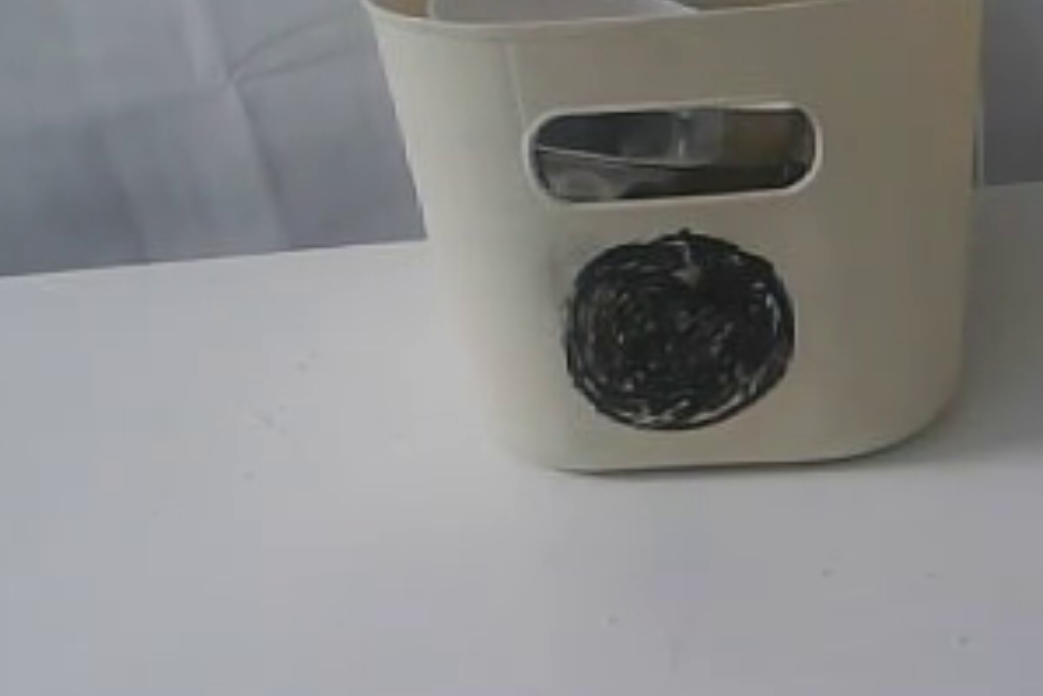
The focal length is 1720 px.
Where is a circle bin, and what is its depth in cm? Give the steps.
Location: (736, 316)
Edges: (410, 164), (973, 129)
Size in pixels = sqrt((973 - 410)^2 + (164 - 129)^2) = 564 px
Real size ≈ 15.6 cm
Distance from the camera = focal length * real size / size in pixels = 1720 * 15.6 / 564 = 47.6 cm
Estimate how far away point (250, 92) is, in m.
0.752
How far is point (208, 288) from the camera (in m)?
0.696
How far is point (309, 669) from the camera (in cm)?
46.0
